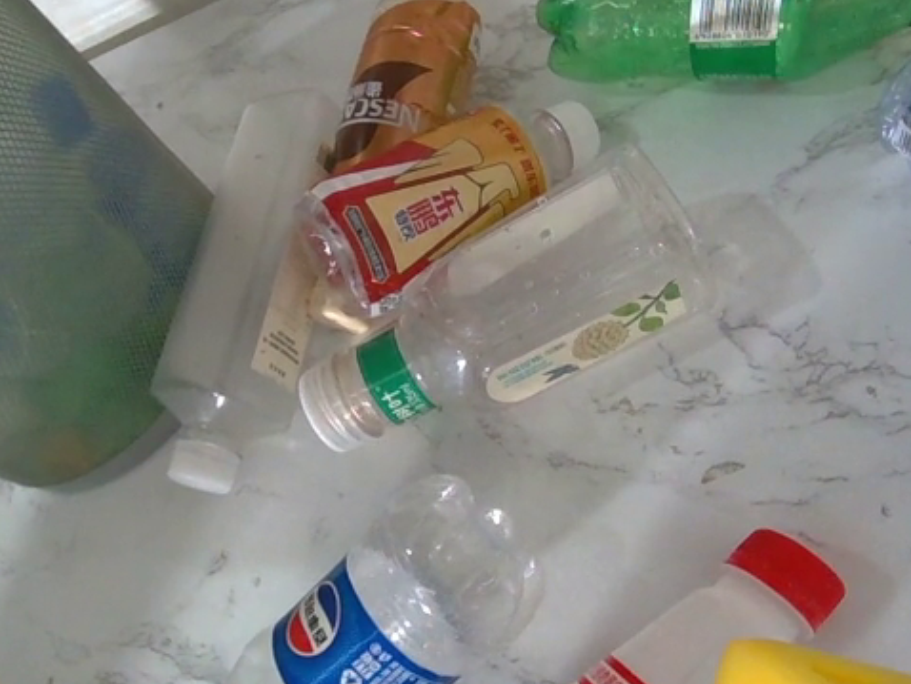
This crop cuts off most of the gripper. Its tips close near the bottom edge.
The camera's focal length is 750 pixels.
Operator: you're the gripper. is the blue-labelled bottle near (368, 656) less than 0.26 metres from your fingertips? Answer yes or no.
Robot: Yes.
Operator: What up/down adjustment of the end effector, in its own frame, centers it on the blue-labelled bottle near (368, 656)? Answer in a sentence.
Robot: For the arm to point straight at the blue-labelled bottle near (368, 656), its up/down shift in the gripper's own frame is 10.9 centimetres down.
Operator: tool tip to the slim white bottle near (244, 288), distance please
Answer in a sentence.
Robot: The gap between the jaw tips and the slim white bottle near (244, 288) is about 27.6 centimetres.
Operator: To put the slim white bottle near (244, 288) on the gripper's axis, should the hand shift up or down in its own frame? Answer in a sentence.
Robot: In the gripper's frame, the vertical direction toward the slim white bottle near (244, 288) is down.
